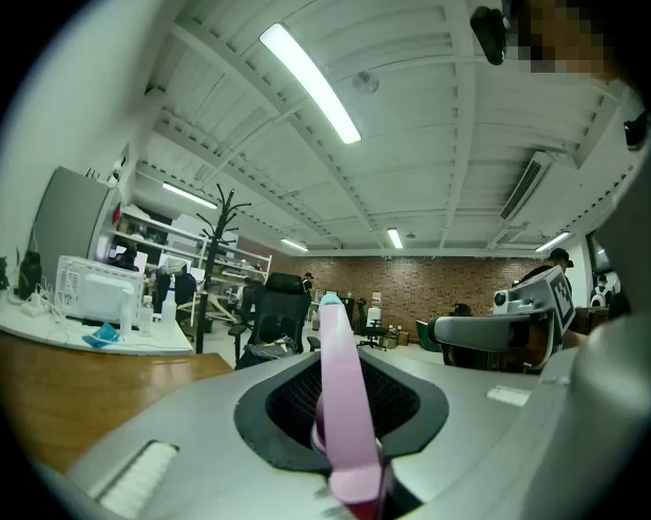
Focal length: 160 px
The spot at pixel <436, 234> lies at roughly 3.54 meters from the camera.
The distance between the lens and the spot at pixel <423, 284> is 3.89 meters.
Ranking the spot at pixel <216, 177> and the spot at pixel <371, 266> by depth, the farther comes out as the spot at pixel <371, 266>.
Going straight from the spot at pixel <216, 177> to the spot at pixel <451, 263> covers 5.75 meters.
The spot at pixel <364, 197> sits 2.74 meters from the camera.
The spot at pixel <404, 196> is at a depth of 2.48 meters.
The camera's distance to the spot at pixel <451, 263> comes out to 3.67 meters.
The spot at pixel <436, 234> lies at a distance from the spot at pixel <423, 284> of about 1.36 meters.
